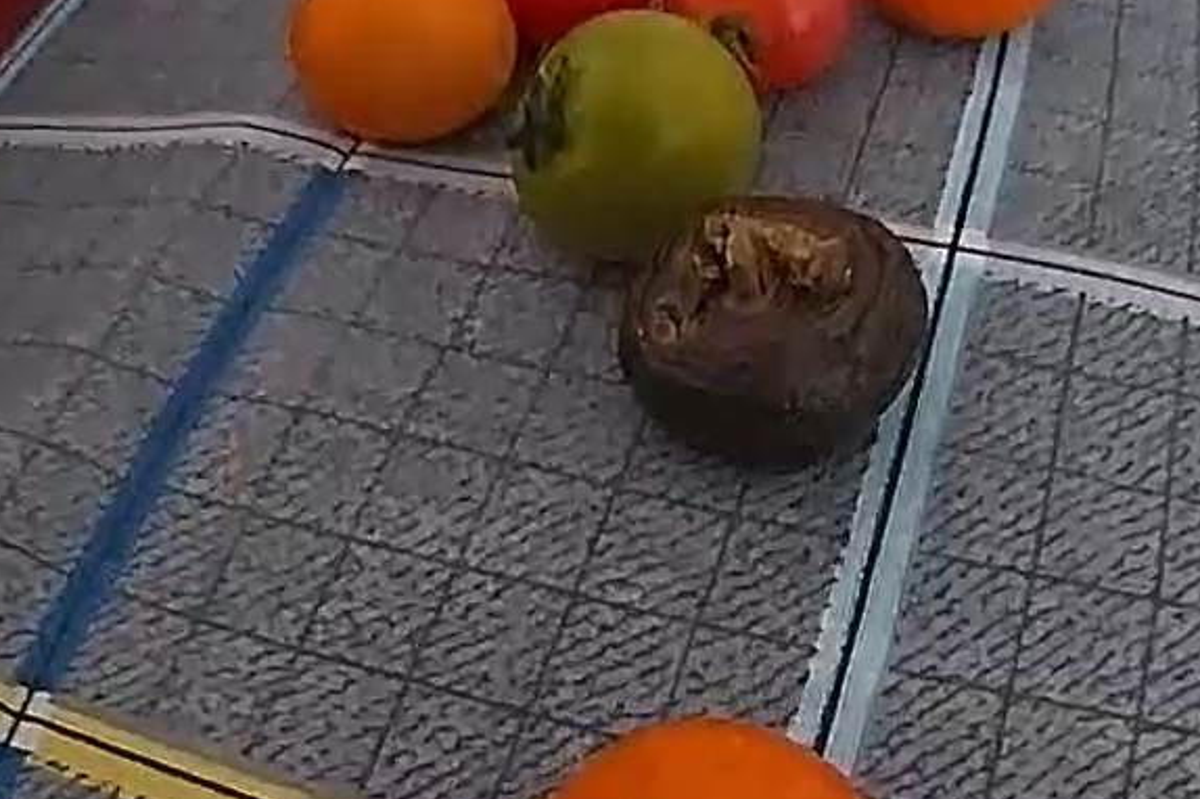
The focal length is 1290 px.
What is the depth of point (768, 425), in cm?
15.8
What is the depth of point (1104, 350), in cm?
17.9
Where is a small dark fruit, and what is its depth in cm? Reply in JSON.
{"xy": [774, 327], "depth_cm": 15.4}
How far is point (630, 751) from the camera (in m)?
0.124
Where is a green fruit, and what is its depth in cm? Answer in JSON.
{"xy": [636, 128], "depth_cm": 16.6}
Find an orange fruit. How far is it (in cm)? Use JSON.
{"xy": [404, 34], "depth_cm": 18.6}
